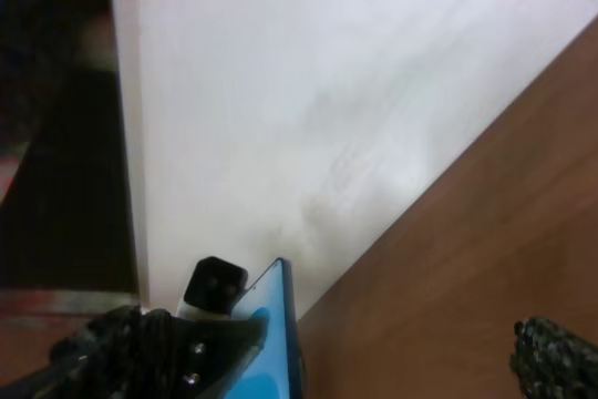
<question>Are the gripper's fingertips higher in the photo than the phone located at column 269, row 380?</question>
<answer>Yes.</answer>
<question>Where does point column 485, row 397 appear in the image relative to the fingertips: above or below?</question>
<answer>In the image, point column 485, row 397 is below the fingertips.</answer>
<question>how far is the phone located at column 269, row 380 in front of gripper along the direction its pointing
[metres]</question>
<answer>0.066 m from the fingertips.</answer>
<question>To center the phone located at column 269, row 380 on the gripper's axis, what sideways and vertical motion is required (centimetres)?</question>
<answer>The gripper should go 4.5 cm to the left and 10.2 cm down.</answer>
